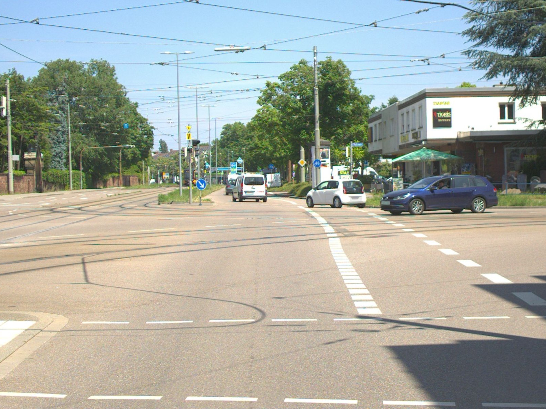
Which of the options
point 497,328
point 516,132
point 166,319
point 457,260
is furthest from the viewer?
point 516,132

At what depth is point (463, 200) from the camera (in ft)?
141

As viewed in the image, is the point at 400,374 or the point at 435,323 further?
the point at 435,323

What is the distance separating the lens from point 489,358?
32.3 ft

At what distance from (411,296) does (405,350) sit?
4.20m

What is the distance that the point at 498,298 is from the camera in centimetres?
1429

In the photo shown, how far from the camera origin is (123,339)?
1104cm

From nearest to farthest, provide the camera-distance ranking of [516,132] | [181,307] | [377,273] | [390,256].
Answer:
[181,307], [377,273], [390,256], [516,132]

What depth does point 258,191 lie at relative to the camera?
238 feet

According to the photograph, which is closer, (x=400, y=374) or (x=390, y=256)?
(x=400, y=374)

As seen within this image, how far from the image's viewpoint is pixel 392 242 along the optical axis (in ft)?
84.1

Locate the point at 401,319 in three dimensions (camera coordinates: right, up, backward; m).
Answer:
(1.37, -1.22, -12.47)

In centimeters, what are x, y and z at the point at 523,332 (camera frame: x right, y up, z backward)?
(244, -124, -1140)

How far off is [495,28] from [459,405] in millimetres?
59860

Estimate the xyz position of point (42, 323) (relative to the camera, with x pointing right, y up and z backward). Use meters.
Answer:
(-2.39, -1.23, -12.10)

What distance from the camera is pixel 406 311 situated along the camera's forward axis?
13144 mm

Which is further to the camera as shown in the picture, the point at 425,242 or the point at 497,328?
the point at 425,242

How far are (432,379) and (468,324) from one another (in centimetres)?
319

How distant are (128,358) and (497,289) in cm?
663

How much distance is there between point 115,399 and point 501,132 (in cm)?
6647

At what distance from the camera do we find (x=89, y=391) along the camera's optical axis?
8511 millimetres

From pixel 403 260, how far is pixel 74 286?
22.1 feet

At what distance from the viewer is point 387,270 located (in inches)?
732
